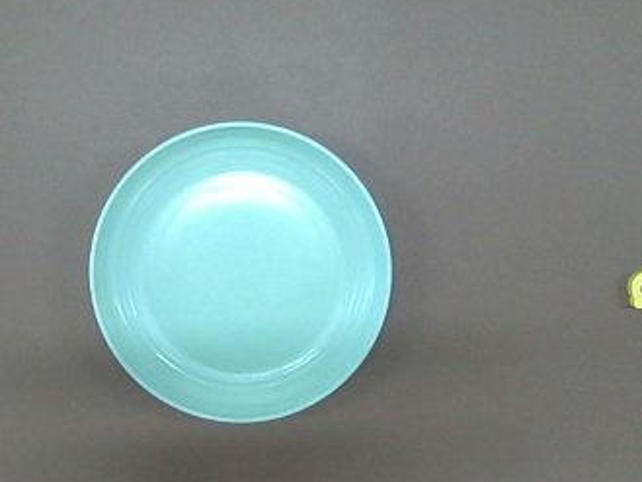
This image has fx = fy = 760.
> How far does the spot at pixel x=118, y=434 sit from the spot at pixel x=328, y=61? Use centimetres.
It's about 29.4 centimetres.
> please estimate depth for the spot at pixel x=348, y=84
Use centimetres.
The depth is 51.8 centimetres.
> What depth does the camera see the spot at pixel x=118, y=434 at? Use centimetres.
Somewhere near 51.5 centimetres.
> What's the distance from my viewpoint to the spot at pixel x=305, y=406? Use centimetres.
Looks like 50.6 centimetres.
> Distance from the spot at pixel x=305, y=406 to the spot at pixel x=348, y=84? Use centimetres.
Estimated: 21.8 centimetres.
